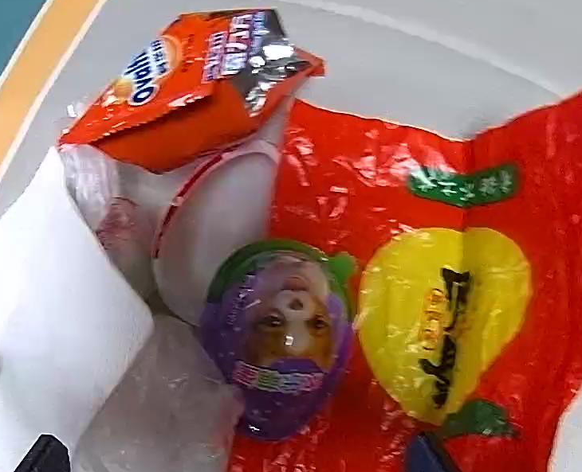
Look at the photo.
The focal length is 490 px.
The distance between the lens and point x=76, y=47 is 24.8cm.
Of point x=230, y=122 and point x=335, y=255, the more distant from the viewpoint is point x=335, y=255.
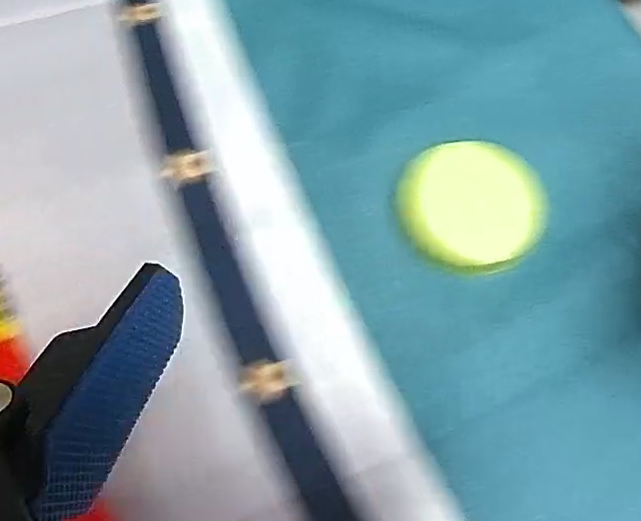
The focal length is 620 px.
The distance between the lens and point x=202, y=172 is 24.0cm.
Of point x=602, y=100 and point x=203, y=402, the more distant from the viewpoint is point x=602, y=100.
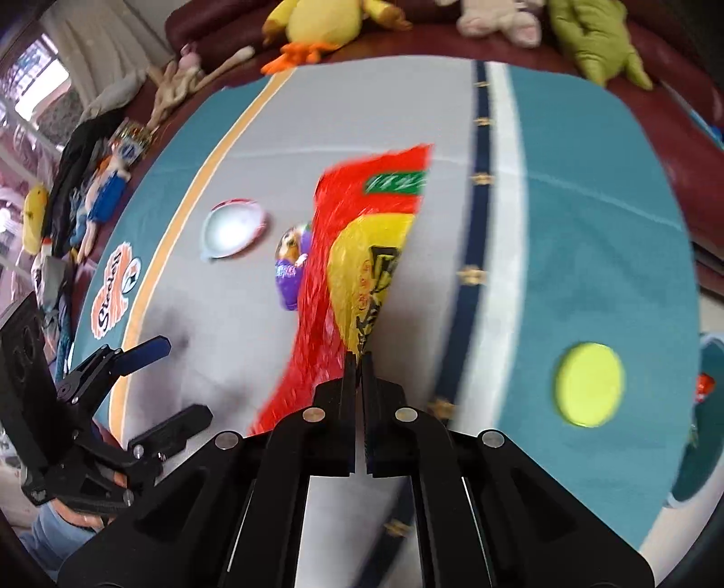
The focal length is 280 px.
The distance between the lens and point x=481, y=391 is 15.4cm.
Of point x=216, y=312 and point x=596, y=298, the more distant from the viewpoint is point x=216, y=312.
